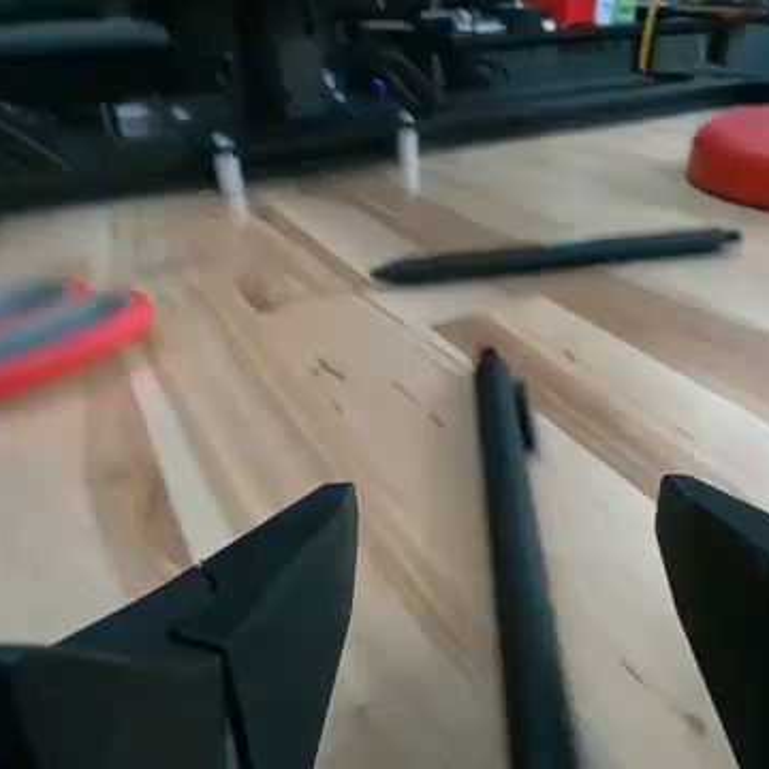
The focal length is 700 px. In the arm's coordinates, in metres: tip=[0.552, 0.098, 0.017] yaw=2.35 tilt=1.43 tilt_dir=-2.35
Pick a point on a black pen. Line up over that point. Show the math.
Black pen: pixel (520, 259)
Where the gripper would land: (518, 584)
Error right in the picture ≈ 0.013 m
Error up in the picture ≈ 0.161 m
Picture right, in the arm's axes = (cos(yaw), sin(yaw)) = (cos(2.35), sin(2.35)) = (-0.703, 0.711)
Picture up, in the arm's axes = (-sin(yaw), cos(yaw)) = (-0.711, -0.703)
Move = error right × picture right + error up × picture up = 0.013 × (-0.703, 0.711) + 0.161 × (-0.711, -0.703) = (-0.124, -0.104) m
New position = tip + move = (0.552, 0.098) + (-0.124, -0.104) = (0.428, -0.006) m
Length of the move = √((-0.124)² + (-0.104)²) = 0.162 m
Lined up already (within 0.02 m)? 0.162 ≥ 0.02, so no
